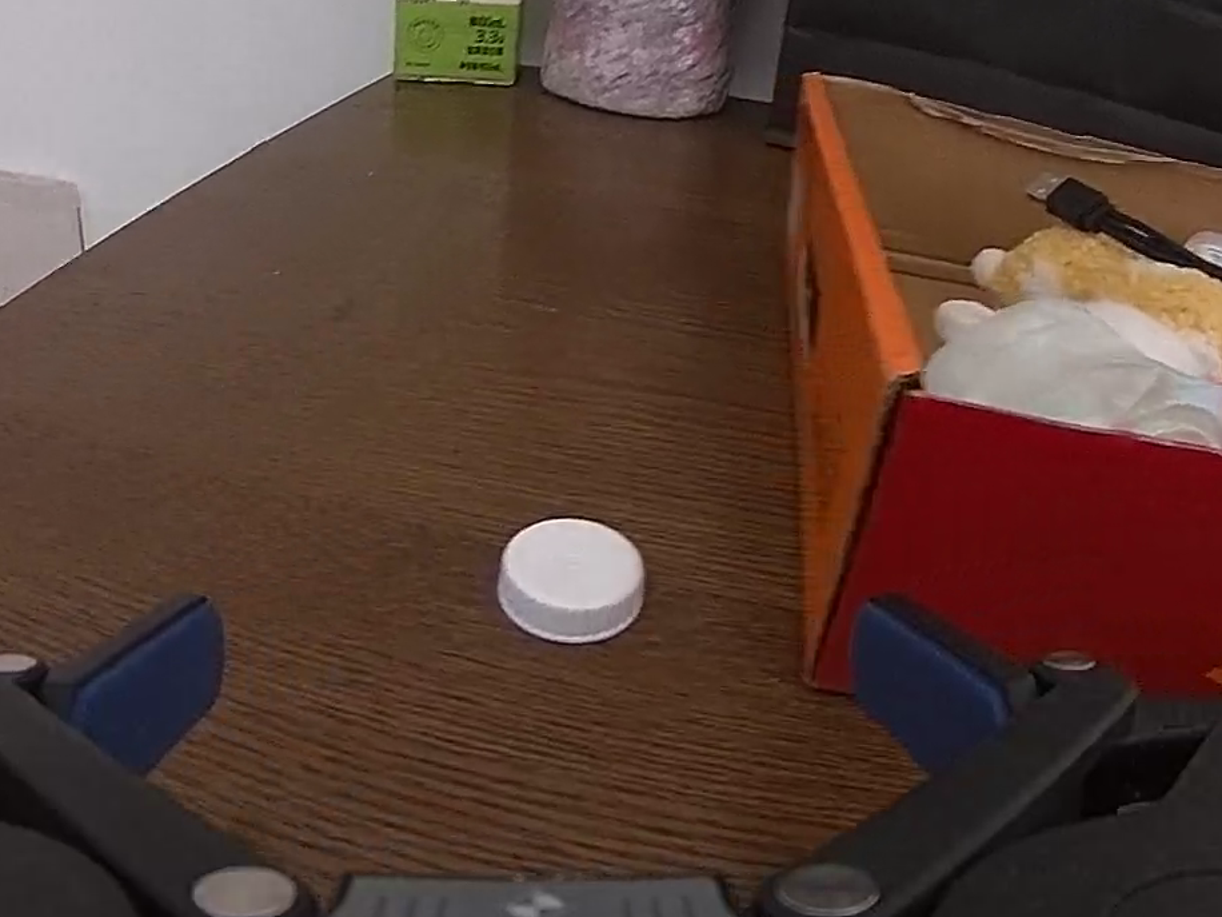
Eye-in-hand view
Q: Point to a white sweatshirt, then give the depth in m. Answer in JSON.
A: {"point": null, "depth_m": null}
Q: At which pixel can you see a red-and-orange box, and how far away, in m? Answer in JSON.
A: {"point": [1149, 559], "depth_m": 0.152}
Q: Point to the brown counter, then give the depth in m. Answer in JSON.
A: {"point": [308, 333], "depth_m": 0.299}
